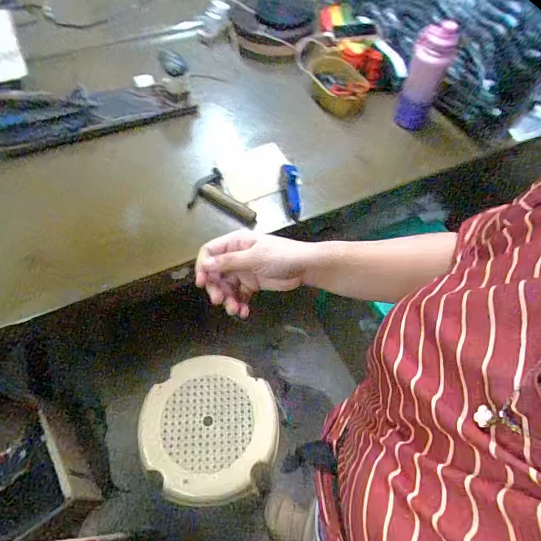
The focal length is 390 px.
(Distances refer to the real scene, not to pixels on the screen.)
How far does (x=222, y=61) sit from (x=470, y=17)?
0.674m

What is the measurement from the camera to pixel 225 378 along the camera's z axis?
93.7 centimetres

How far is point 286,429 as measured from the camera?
125.0cm

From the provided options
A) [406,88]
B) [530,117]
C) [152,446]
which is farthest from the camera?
[530,117]

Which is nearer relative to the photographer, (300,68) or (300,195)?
(300,195)

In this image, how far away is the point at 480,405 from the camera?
0.228 m

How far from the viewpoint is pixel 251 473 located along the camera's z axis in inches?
33.32

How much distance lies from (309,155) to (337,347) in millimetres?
680

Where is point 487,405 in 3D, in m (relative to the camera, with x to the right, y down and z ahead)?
(0.127, 0.079, 0.226)

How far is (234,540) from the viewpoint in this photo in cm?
108.1

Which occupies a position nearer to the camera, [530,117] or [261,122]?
[530,117]

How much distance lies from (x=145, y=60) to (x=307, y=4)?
1.886 ft

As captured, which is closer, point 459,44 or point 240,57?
point 459,44

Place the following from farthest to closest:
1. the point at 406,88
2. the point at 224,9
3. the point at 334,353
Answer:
the point at 334,353 > the point at 224,9 > the point at 406,88

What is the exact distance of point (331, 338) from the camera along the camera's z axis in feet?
4.473

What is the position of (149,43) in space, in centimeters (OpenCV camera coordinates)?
(-40.0, -75.4, 128.2)

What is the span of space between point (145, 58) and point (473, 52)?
102.6 centimetres

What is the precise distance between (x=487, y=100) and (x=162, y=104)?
2.622 ft

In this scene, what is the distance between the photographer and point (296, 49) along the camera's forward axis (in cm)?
114.7

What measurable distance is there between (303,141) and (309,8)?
0.427 metres

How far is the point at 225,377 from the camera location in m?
0.938

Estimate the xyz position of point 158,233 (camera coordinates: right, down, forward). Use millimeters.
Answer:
(-257, -86, 886)

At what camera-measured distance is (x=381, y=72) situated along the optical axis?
3.449ft
